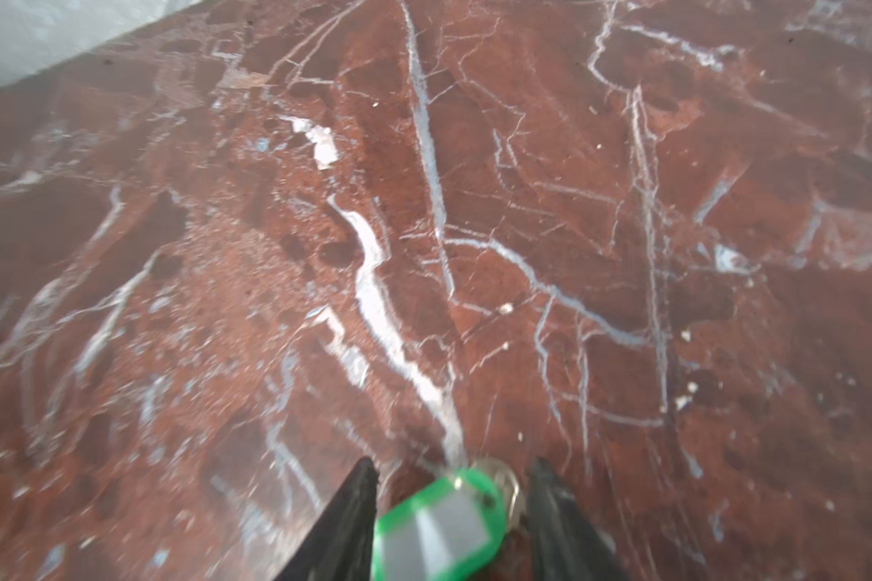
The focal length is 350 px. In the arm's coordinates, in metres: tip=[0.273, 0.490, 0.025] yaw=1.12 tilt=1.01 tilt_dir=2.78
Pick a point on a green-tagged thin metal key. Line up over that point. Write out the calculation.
Green-tagged thin metal key: at (436, 535)
Going straight down, the gripper lands at: (448, 475)
Gap right in the image ≈ -0.003 m
Gap up in the image ≈ -0.014 m
Image right, in the arm's axes = (cos(yaw), sin(yaw)) = (cos(1.12), sin(1.12)) = (0.436, 0.900)
Image up, in the arm's axes = (-sin(yaw), cos(yaw)) = (-0.900, 0.436)
Move = gap right × image right + gap up × image up = -0.003 × (0.436, 0.900) + (-0.014) × (-0.900, 0.436) = (0.011, -0.009) m
New position = tip + move = (0.273, 0.490) + (0.011, -0.009) = (0.284, 0.481) m
Length of the move = √(0.011² + (-0.009)²) = 0.014 m
Already lined up (within 0.02 m)? 0.014 < 0.02, so yes
